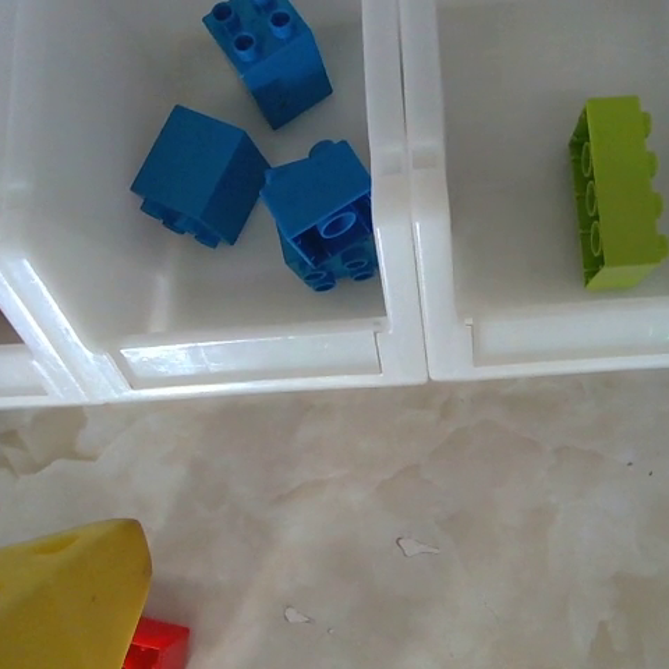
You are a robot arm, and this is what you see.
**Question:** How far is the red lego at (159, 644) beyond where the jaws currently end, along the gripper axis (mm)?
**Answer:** 57mm

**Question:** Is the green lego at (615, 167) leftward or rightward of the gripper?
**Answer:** Right

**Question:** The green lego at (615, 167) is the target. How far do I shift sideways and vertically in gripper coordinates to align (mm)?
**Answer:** Right by 71mm, then up by 43mm

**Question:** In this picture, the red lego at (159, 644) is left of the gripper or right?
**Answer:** Left

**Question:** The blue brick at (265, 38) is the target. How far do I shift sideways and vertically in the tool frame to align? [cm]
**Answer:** Left by 5.7cm, then up by 8.6cm

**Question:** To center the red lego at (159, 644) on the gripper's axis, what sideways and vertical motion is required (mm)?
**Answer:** Left by 91mm, then down by 107mm

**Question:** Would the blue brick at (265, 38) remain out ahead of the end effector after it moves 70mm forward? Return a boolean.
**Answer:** True

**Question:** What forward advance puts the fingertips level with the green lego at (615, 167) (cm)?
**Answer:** 13.3cm

